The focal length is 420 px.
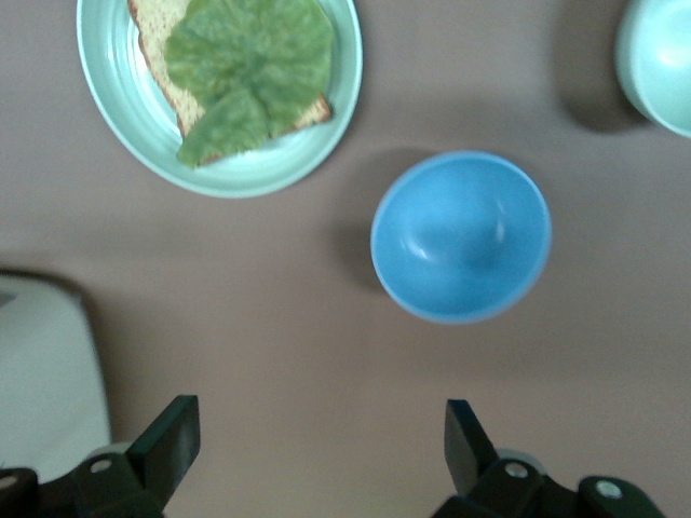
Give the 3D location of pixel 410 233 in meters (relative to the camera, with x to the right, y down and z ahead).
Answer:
(0.053, -0.026, 0.359)

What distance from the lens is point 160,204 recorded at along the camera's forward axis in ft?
1.179

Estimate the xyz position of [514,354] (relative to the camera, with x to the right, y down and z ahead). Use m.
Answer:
(0.167, 0.092, 0.422)

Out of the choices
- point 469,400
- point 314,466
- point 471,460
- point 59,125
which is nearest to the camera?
point 471,460

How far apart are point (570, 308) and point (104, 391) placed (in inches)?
18.58

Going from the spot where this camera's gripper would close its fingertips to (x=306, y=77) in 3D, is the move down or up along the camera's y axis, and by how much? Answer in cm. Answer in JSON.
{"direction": "up", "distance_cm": 19.1}

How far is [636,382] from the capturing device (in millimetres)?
435

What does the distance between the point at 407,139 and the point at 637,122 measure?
7.33 inches

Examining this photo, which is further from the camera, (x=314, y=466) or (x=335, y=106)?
(x=314, y=466)

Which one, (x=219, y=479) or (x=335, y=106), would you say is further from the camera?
(x=219, y=479)

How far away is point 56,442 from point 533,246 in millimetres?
422

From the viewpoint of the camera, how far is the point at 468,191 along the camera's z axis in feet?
1.120

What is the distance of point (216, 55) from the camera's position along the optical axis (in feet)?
0.947

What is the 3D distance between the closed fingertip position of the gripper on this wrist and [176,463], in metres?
0.055

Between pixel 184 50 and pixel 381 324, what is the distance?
0.281 metres

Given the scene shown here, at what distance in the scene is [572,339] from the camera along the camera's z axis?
0.415m

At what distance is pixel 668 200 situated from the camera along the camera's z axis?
0.360 meters

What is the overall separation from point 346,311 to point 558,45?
27.9 cm

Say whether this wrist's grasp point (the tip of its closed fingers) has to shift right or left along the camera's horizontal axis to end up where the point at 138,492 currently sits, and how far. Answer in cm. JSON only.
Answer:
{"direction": "left", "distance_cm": 3.5}

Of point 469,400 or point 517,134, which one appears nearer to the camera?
point 517,134

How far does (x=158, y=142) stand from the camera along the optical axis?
32.3cm

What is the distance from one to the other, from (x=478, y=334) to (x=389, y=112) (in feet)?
0.747

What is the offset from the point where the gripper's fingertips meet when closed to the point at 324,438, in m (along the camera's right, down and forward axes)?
(-0.017, 0.132, 0.299)

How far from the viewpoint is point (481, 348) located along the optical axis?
419 millimetres

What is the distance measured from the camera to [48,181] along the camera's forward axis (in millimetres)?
351

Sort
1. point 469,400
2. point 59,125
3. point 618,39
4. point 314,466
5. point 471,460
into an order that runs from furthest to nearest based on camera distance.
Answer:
1. point 314,466
2. point 469,400
3. point 59,125
4. point 618,39
5. point 471,460

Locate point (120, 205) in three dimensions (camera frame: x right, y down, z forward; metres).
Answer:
(-0.198, -0.050, 0.359)
